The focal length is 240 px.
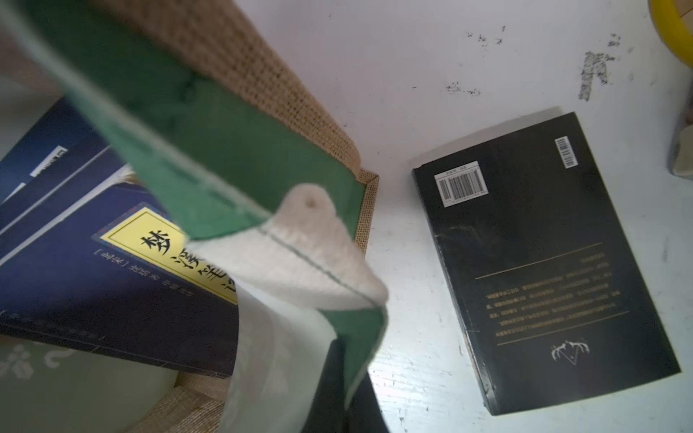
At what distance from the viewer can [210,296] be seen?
174mm

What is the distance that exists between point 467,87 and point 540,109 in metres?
0.070

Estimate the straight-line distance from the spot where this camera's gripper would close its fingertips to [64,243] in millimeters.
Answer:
143

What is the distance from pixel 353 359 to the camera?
80 millimetres

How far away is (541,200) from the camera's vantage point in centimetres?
20.8

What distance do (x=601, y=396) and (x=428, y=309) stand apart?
154 millimetres

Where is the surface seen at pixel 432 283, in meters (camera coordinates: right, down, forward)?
(0.084, 0.061, 0.230)

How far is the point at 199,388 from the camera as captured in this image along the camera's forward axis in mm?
239

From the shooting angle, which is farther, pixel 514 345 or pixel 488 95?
pixel 488 95

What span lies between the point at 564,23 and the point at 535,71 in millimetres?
53

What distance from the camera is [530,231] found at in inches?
8.16

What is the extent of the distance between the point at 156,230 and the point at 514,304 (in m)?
0.265

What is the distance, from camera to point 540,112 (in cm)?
23.1

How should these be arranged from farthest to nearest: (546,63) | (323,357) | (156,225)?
(546,63) → (156,225) → (323,357)

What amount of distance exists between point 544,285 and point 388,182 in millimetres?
155

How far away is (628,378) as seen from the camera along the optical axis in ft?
0.625

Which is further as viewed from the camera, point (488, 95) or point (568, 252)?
point (488, 95)

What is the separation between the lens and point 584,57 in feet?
0.757

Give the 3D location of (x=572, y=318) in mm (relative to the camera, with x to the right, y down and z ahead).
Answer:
(187, 79, 198)

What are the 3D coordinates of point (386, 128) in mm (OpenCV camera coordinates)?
(43, -81, 248)

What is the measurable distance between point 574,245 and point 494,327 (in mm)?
92

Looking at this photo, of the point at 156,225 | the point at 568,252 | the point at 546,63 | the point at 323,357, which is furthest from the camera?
the point at 546,63

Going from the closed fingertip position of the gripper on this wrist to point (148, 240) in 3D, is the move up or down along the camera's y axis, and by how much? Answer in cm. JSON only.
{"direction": "up", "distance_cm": 3.7}

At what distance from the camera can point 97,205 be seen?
115mm

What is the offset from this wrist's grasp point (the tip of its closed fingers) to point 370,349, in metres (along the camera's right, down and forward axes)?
(0.007, -0.013, -0.023)

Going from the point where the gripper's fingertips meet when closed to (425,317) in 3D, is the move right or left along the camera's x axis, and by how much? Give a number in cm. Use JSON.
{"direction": "right", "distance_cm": 7.6}

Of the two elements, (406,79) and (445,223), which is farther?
(406,79)
